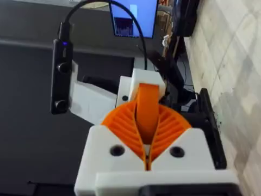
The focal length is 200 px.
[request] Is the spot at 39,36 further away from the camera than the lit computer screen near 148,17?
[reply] Yep.
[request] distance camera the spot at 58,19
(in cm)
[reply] 298 cm.
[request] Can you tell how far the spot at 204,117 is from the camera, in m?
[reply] 0.42 m.
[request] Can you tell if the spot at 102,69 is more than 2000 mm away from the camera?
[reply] Yep.
